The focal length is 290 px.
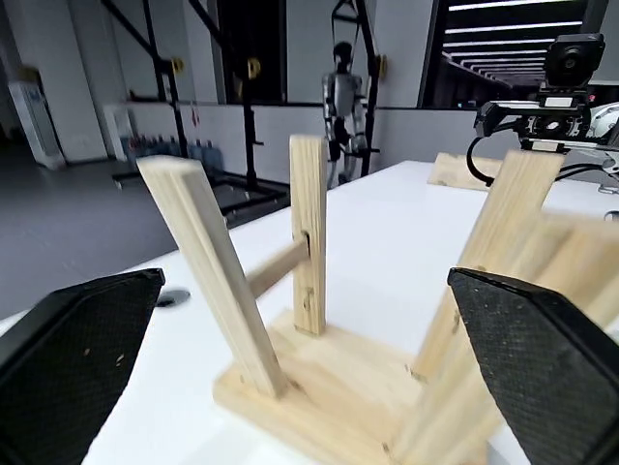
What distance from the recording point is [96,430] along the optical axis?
6.9 cm

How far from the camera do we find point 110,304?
74mm

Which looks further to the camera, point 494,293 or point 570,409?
point 494,293

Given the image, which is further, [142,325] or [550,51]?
[550,51]

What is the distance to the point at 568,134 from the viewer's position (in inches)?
11.61

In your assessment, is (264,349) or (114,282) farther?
(264,349)

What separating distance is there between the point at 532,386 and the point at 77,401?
9.7 cm

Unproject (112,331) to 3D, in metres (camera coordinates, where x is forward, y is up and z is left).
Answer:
(0.074, -0.020, 0.049)

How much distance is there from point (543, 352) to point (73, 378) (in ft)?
0.32

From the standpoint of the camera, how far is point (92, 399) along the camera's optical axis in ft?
0.22

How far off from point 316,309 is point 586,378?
282 millimetres

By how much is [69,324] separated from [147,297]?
3.0cm

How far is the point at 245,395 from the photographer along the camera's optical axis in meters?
0.27

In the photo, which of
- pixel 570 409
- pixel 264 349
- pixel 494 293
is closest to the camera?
pixel 570 409

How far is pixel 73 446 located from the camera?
6.0 centimetres

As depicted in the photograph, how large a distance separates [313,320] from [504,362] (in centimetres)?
27.2

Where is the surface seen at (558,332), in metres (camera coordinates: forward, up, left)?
(0.058, -0.016, -0.049)

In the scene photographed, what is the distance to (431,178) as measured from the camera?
40.38 inches

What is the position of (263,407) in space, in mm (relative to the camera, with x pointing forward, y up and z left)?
(257, -135, 40)

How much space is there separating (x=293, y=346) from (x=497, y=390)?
0.27 metres

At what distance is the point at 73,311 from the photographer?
6.2 cm

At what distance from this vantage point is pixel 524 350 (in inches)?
2.58

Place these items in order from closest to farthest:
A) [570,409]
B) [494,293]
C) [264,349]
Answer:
[570,409] < [494,293] < [264,349]
